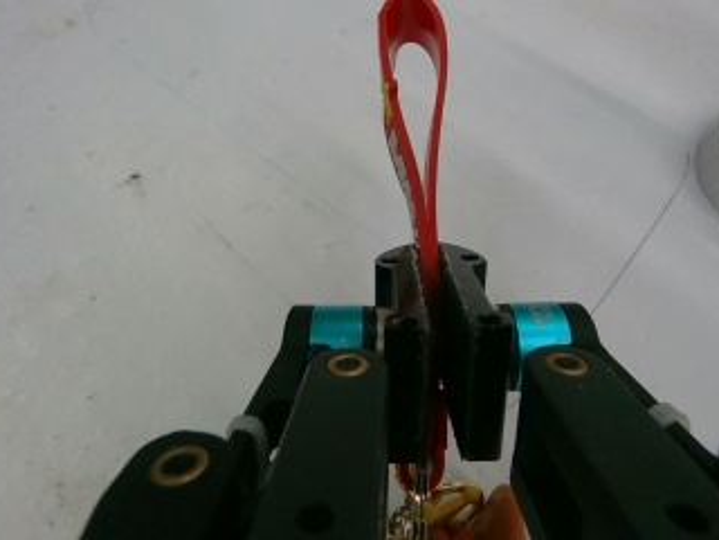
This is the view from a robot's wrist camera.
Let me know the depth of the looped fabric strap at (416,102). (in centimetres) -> Maybe 19.4 centimetres.
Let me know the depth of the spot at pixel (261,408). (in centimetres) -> Maybe 7.4 centimetres.
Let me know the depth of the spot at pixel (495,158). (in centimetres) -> Maybe 17.8 centimetres.
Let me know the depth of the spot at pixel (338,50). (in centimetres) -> Maybe 21.3 centimetres.
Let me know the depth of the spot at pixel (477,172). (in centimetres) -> Maybe 17.6 centimetres.
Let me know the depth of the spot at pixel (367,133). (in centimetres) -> Maybe 19.1 centimetres.
